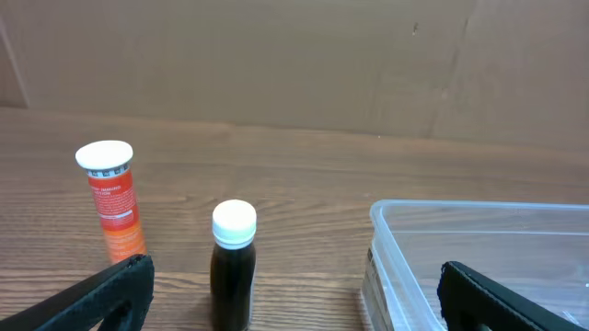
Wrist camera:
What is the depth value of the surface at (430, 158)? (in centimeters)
57.2
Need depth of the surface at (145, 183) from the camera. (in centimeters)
40.3
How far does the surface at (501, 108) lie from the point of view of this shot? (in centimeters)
64.2
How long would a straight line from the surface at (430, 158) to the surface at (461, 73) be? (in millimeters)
192
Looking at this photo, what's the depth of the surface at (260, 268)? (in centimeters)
30.1
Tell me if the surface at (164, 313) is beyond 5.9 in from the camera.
yes
